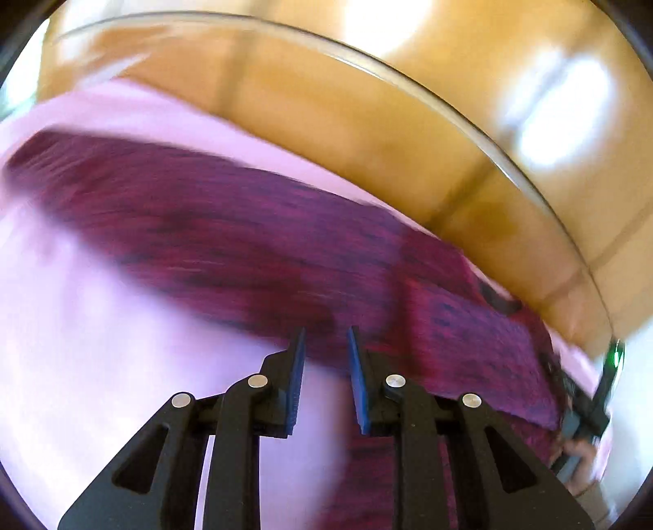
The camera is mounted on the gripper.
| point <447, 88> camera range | 228 mm |
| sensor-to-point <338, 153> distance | 339 mm |
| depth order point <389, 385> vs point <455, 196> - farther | point <455, 196> |
